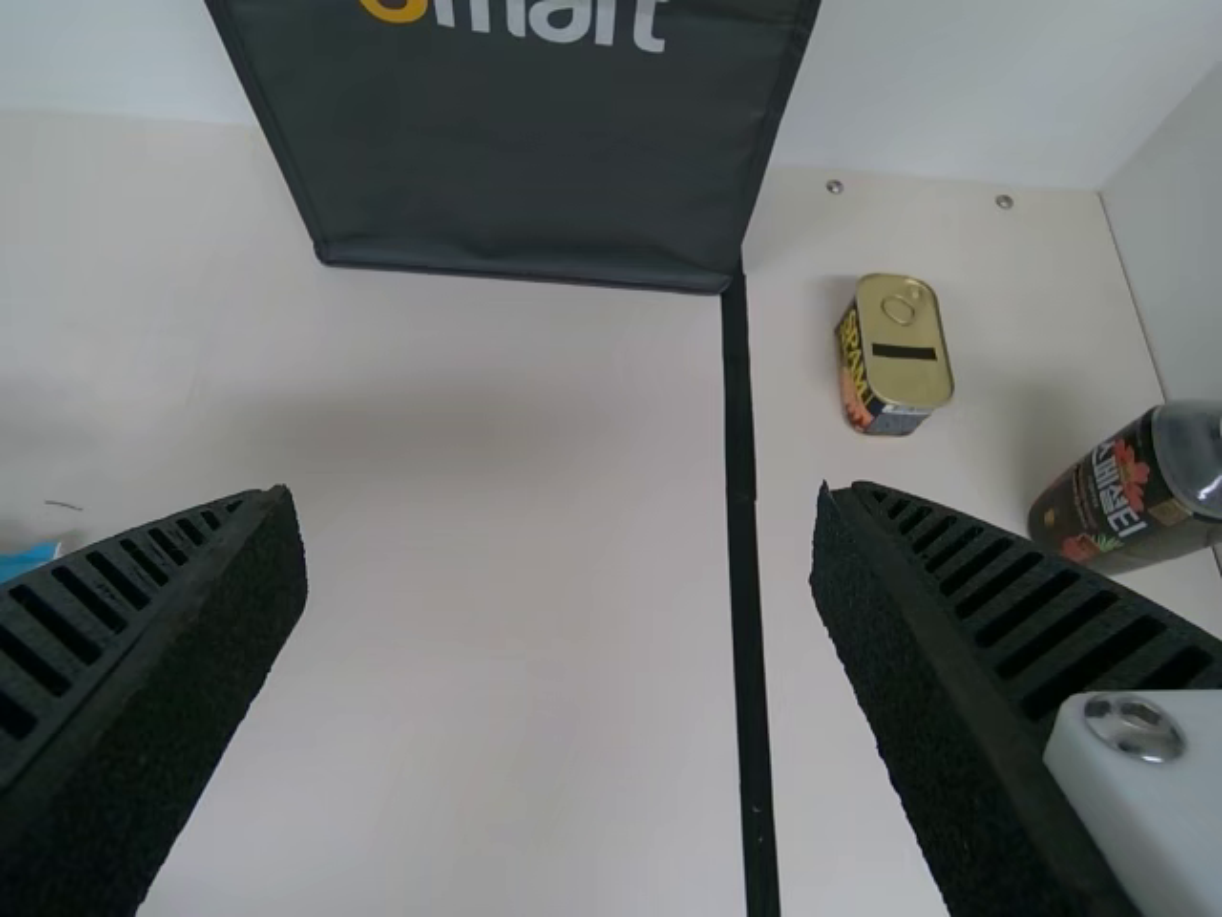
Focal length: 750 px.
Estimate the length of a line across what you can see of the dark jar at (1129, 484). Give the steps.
True size ≈ 7.7 cm
Opposite edges: (1114, 433), (1153, 563)
Apparent size = √((1153 - 1114)² + (563 - 433)²) = 136 px
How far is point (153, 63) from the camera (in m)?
0.54
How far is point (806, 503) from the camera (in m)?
0.48
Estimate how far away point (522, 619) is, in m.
0.43
